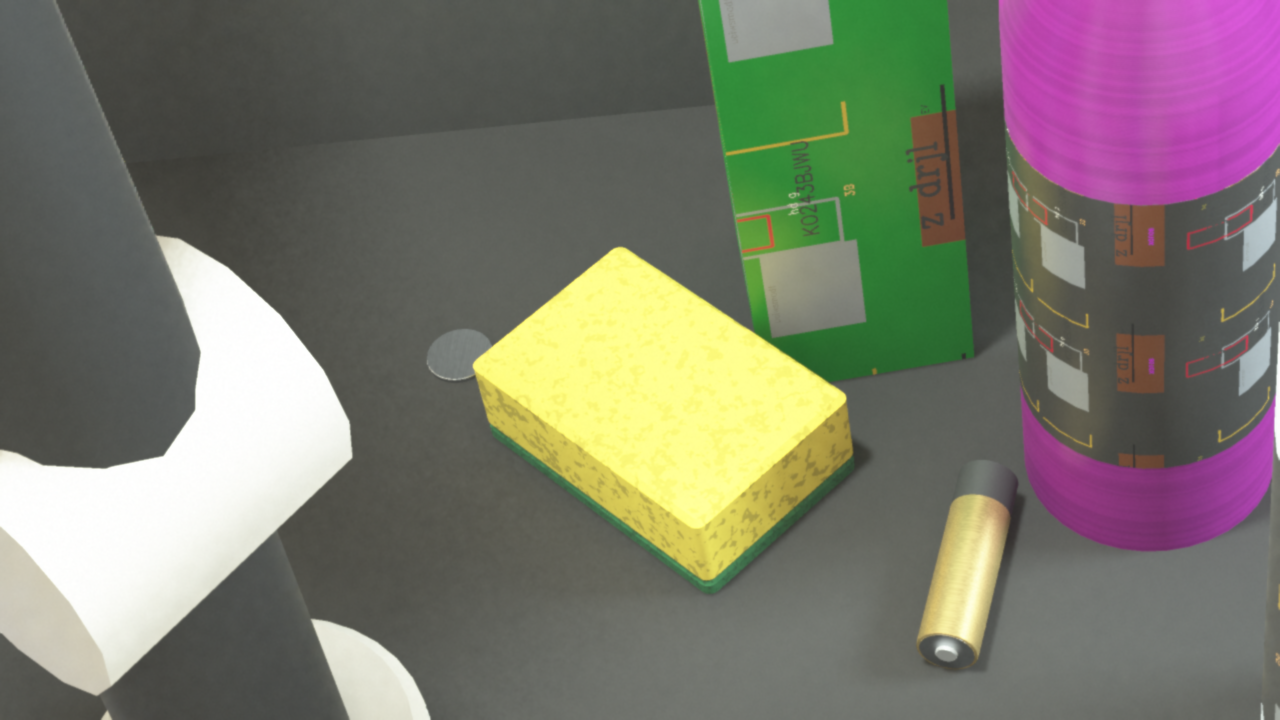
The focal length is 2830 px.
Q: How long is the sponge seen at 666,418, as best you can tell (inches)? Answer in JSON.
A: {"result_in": 4.2}
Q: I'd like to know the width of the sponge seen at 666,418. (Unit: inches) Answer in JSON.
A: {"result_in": 2.9}
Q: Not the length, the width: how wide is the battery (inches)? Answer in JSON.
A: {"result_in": 0.7}
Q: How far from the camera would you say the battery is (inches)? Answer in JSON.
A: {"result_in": 32.7}
